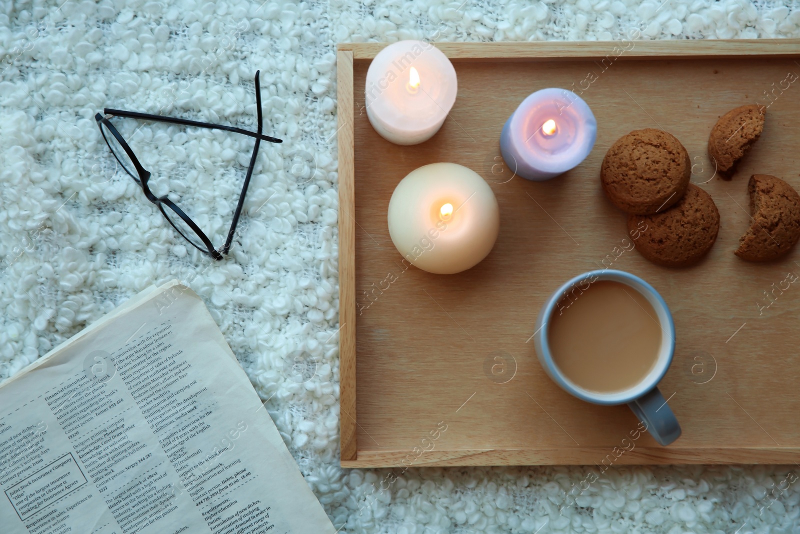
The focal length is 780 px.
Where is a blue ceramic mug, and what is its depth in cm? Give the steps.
Location: (638, 392)
Opposite edges: (567, 282), (676, 439)
Size in pixels = sqrt((676 - 567)**2 + (439 - 282)**2) = 191 px
Real size ~ 12.1 cm
Distance from the camera = focal length * real size / size in pixels = 780 * 12.1 / 191 = 49.4 cm
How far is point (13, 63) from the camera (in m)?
0.582
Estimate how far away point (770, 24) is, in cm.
58.9
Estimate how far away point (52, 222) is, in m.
0.570
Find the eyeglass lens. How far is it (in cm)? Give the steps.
Location: (119, 152)
Opposite edges: (100, 122), (138, 181)
Size in pixels = sqrt((138 - 100)**2 + (181 - 122)**2) = 70 px
Real size ~ 5.1 cm
Distance from the camera = focal length * real size / size in pixels = 780 * 5.1 / 70 = 56.8 cm
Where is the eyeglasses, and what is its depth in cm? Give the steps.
Location: (163, 201)
Opposite edges: (96, 114), (240, 212)
Size in pixels = sqrt((240 - 96)**2 + (212 - 114)**2) = 174 px
Real size ~ 12.8 cm
Distance from the camera = focal length * real size / size in pixels = 780 * 12.8 / 174 = 57.4 cm
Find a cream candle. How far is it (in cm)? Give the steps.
Location: (443, 217)
Opposite edges: (394, 189), (493, 245)
Size in pixels = sqrt((493 - 394)**2 + (245 - 189)**2) = 114 px
Real size ~ 7.4 cm
Distance from the camera = focal length * real size / size in pixels = 780 * 7.4 / 114 = 50.6 cm
